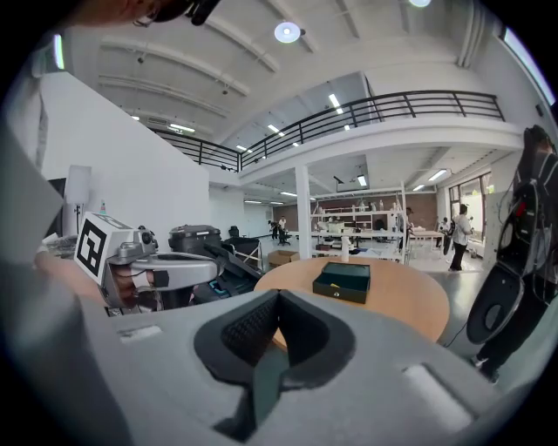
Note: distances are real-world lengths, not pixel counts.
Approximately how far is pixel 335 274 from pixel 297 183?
2611 mm

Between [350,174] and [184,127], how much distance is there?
276.90 inches

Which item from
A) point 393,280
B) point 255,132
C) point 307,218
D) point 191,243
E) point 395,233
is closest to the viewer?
point 393,280

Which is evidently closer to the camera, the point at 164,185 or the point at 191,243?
the point at 191,243

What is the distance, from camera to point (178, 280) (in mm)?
128

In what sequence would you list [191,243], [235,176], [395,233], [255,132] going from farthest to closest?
[255,132] → [235,176] → [395,233] → [191,243]

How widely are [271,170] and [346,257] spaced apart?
9.924 ft

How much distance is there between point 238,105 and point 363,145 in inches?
201.87

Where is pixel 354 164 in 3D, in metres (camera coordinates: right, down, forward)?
(2.074, -1.647, 3.229)

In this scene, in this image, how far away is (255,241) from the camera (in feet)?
6.27

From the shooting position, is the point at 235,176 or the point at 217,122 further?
the point at 217,122

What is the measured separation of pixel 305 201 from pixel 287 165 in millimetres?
1011

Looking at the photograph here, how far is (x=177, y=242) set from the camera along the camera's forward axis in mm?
1108

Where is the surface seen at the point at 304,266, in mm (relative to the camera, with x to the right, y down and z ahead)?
(180, 326, 934)

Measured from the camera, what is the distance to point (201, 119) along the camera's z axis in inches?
175.67

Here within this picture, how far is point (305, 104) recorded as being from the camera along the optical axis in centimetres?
423.6

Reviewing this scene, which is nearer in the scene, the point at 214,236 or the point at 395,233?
the point at 214,236

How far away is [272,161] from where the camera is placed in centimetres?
321.9

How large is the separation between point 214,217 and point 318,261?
4.57 meters

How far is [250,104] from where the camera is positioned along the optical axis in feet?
12.59

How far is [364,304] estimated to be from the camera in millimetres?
427

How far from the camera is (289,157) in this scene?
2962 millimetres

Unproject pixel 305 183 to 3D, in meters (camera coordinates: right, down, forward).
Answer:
(0.572, -0.897, 2.884)
